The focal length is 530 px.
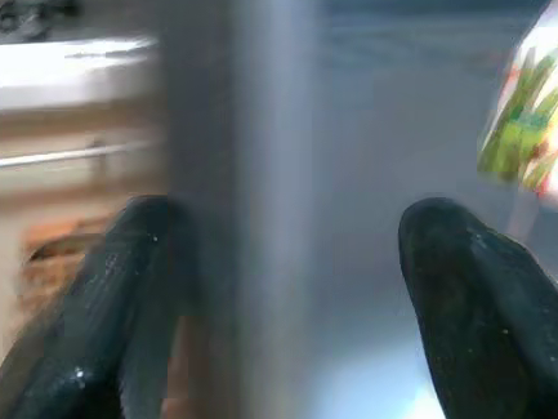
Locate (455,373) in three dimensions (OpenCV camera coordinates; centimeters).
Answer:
(2.5, 2.3, 7.6)

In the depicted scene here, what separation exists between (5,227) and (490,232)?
54.6cm

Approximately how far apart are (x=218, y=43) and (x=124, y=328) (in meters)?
0.06

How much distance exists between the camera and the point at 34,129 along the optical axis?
0.50 meters

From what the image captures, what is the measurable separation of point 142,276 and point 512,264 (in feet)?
0.16

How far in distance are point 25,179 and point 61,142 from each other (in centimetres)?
5.3

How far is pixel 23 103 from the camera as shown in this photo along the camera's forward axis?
0.48m

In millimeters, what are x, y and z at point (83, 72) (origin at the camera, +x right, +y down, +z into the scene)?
(-188, -131, 485)

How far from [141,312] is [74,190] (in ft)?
1.69

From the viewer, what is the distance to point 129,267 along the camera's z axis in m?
0.07

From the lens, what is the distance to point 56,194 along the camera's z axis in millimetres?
534

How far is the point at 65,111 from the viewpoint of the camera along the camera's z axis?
49.8cm

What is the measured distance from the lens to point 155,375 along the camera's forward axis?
73 millimetres

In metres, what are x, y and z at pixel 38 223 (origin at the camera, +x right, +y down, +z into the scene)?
(-0.253, 0.015, 0.539)

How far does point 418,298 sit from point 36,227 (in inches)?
20.56

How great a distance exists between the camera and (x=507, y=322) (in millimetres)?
64

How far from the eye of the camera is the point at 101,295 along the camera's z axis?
64 mm

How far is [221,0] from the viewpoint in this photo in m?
0.10
